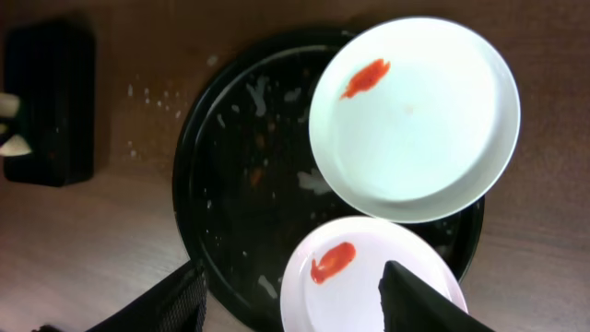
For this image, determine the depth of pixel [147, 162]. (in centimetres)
46.0 cm

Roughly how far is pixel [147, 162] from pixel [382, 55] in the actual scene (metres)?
0.369 m

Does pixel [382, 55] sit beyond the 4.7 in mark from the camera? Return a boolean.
true

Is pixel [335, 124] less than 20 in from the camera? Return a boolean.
true

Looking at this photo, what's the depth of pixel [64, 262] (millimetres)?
544 mm

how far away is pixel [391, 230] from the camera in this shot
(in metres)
0.303 m

